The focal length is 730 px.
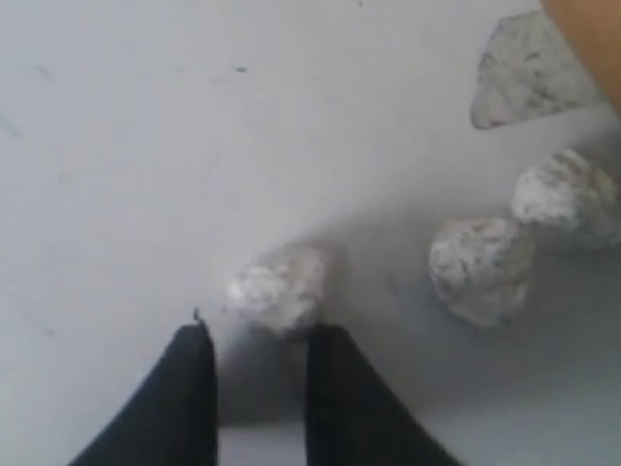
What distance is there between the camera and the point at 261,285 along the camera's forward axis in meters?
0.131

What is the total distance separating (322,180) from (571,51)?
53mm

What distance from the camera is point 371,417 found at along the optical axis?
0.295ft

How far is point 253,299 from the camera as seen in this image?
13.1cm

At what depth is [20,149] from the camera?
13.0 cm

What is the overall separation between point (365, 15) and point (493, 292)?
2.22 inches

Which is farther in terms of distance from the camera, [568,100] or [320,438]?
[568,100]

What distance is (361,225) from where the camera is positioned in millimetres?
134

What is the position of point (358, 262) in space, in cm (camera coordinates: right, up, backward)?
(0.8, -0.5, -13.3)

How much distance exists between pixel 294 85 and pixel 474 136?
0.114ft

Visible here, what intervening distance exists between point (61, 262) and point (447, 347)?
0.070m

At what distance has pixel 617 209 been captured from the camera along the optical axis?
126 millimetres

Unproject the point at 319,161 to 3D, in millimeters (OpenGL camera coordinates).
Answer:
(2, 13, -135)

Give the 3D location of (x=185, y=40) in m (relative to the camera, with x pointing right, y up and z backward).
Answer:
(-0.024, 0.036, -0.135)

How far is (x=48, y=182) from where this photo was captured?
0.130m

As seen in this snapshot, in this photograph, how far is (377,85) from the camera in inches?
5.40

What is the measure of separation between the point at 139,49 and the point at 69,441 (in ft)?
0.233

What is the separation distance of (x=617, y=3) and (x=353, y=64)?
4.4 cm

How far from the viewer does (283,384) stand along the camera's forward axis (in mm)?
130
